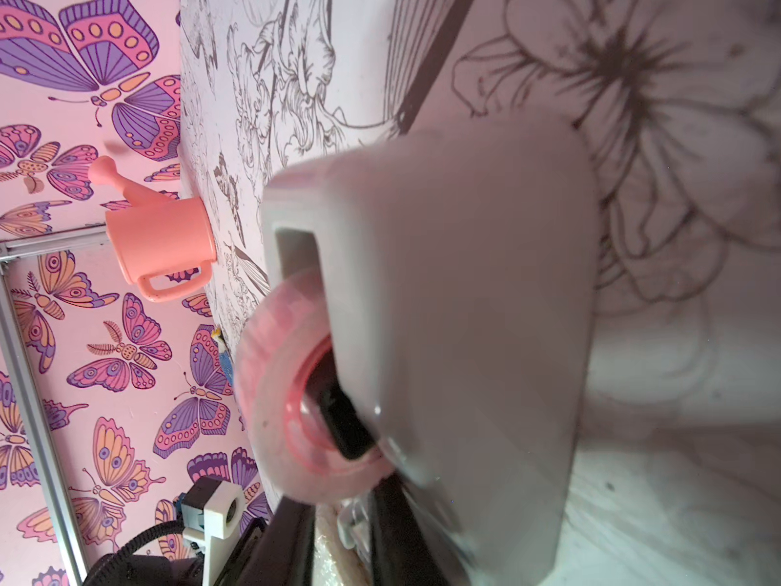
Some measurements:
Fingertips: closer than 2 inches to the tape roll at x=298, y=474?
Yes
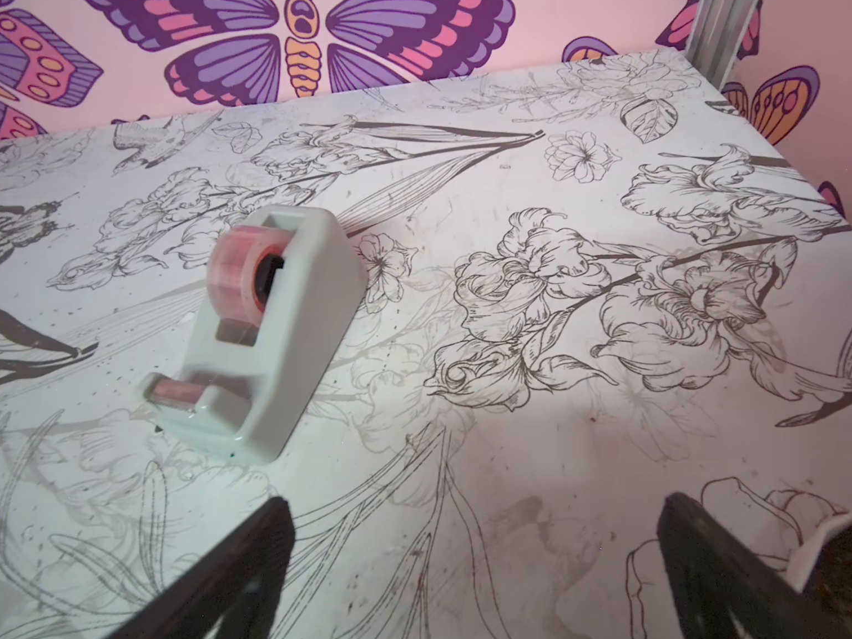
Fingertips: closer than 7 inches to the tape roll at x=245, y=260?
Yes
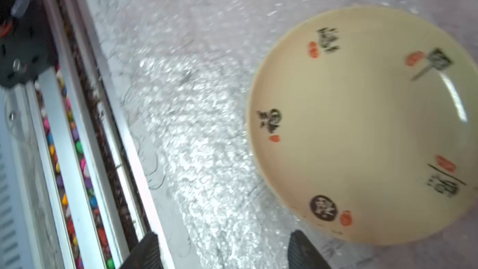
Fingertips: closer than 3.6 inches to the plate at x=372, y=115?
No
